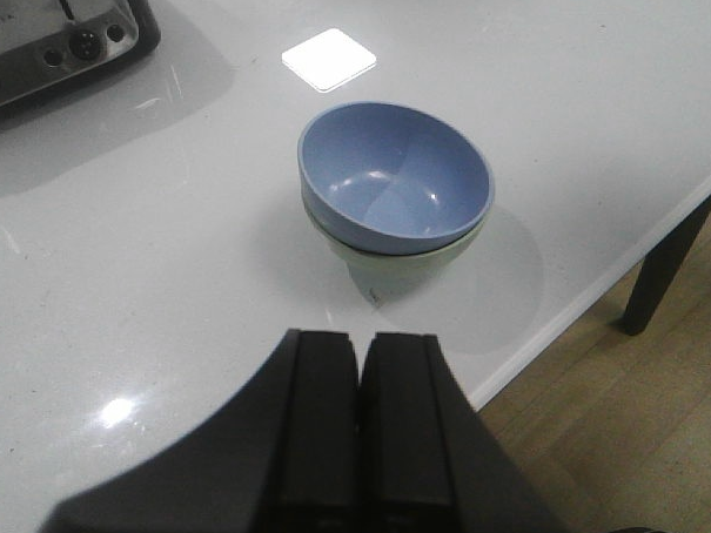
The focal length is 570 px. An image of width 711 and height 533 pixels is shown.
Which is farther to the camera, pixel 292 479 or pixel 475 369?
pixel 475 369

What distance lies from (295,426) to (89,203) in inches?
17.92

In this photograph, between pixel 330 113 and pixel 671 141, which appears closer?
pixel 330 113

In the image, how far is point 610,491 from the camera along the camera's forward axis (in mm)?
1053

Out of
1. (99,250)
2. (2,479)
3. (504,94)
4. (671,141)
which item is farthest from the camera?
(504,94)

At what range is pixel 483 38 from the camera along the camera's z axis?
1.921ft

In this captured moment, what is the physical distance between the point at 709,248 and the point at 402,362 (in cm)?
147.6

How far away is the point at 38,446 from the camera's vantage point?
365 mm

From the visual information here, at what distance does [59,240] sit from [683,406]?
1135 mm

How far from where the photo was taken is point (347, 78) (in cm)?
56.2

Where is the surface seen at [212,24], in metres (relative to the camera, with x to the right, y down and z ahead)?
(-0.158, -0.268, 0.632)

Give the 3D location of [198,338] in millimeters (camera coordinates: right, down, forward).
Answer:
(-108, 50, 402)

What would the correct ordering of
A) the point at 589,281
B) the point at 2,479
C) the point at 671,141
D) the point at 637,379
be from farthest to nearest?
1. the point at 637,379
2. the point at 671,141
3. the point at 589,281
4. the point at 2,479

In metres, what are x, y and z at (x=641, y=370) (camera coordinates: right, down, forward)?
(0.578, 0.210, 1.177)

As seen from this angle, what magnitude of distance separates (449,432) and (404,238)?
262 mm

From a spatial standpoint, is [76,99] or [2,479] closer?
[2,479]

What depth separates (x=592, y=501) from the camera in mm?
1045

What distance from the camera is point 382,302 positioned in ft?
1.342

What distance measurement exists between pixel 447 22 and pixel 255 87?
0.218 meters

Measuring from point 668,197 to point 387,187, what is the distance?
220mm

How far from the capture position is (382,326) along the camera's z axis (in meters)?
0.397

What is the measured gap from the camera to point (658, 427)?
1.111m

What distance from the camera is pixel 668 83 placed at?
52.7 cm
